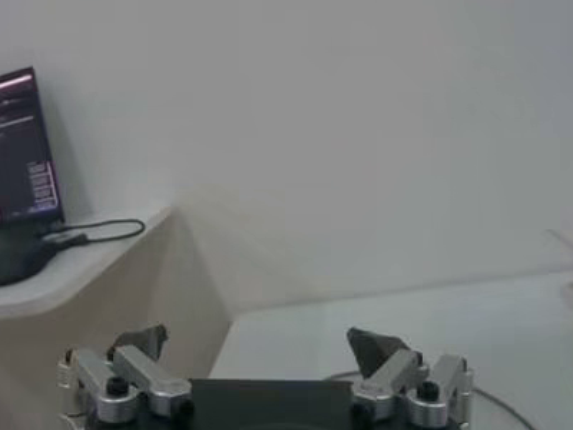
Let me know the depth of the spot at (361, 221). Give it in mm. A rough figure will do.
Approximately 726 mm.
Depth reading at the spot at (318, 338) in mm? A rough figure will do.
Approximately 659 mm.
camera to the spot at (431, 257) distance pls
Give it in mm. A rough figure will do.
Approximately 724 mm.
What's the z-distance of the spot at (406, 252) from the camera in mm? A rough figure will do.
Approximately 728 mm.
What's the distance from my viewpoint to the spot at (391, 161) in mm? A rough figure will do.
Approximately 699 mm.
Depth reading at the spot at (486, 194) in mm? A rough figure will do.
Approximately 693 mm.
